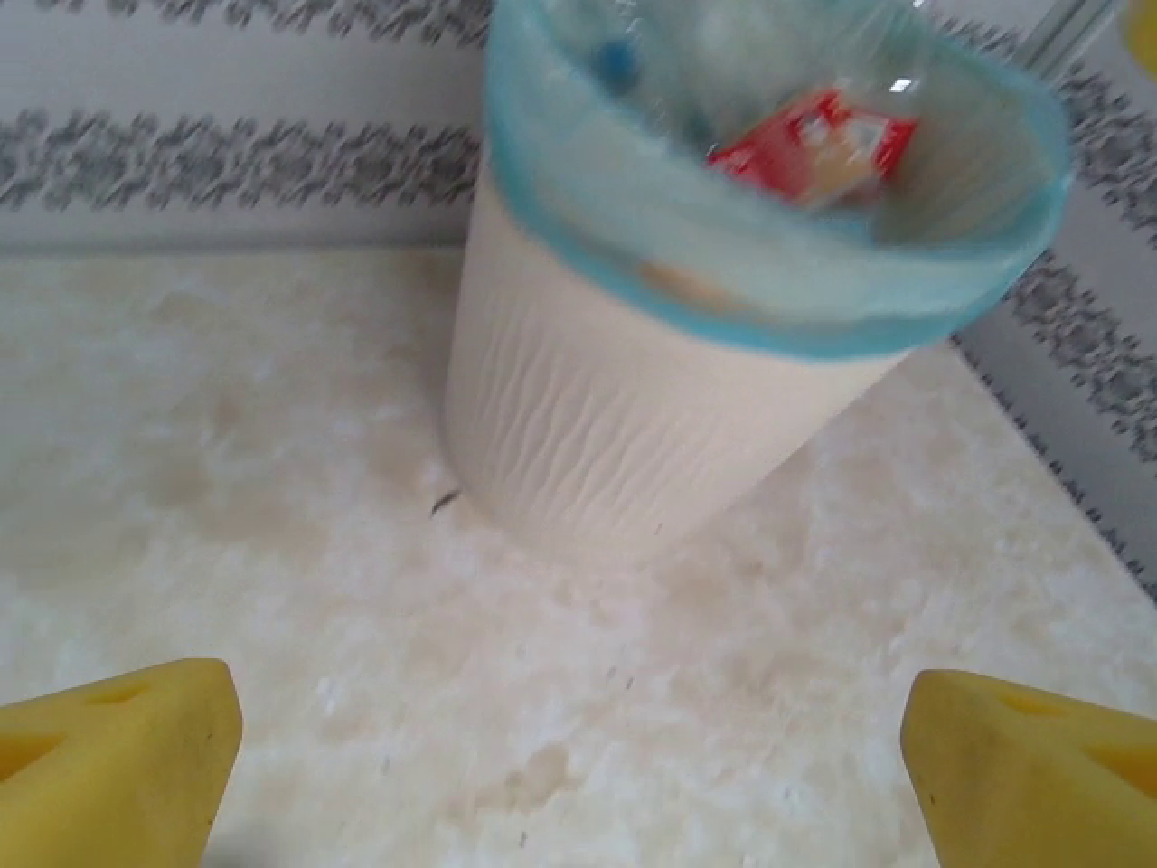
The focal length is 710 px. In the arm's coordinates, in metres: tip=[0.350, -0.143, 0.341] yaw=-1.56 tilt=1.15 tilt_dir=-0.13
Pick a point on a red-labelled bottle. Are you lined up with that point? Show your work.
Red-labelled bottle: at (814, 145)
Where the gripper would land if lowered straight down: below the image
Offset right in the image ≈ 0.133 m
Offset up in the image ≈ 0.289 m
Image right, in the arm's axes = (cos(yaw), sin(yaw)) = (cos(-1.56), sin(-1.56)) = (0.011, -1.000)
Image up, in the arm's axes = (-sin(yaw), cos(yaw)) = (1.000, 0.011)
Move = offset right × image right + offset up × image up = 0.133 × (0.011, -1.000) + 0.289 × (1.000, 0.011) = (0.290, -0.130) m
Goal = tip + move = (0.350, -0.143) + (0.290, -0.130) = (0.640, -0.273) m
Distance to move = √(0.290² + (-0.130)²) = 0.318 m
Lined up (within 0.02 m)? 0.318 ≥ 0.02, so no
